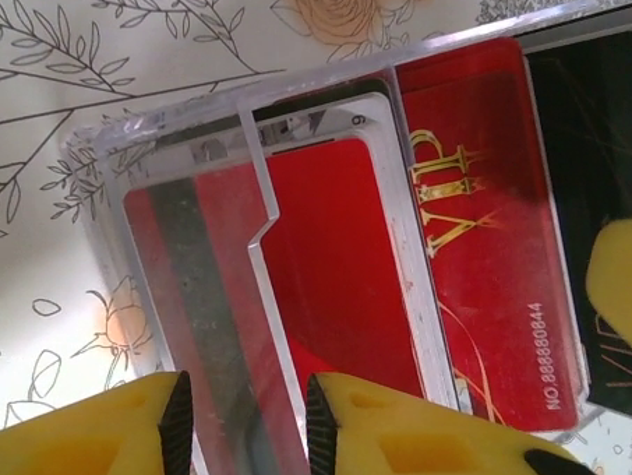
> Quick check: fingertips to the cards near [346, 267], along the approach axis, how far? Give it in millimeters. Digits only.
19
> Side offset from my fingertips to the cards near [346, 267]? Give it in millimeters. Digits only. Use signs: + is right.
+19
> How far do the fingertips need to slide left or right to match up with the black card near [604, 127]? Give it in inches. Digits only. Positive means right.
+2.9
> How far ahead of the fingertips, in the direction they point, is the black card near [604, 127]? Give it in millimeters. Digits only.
36
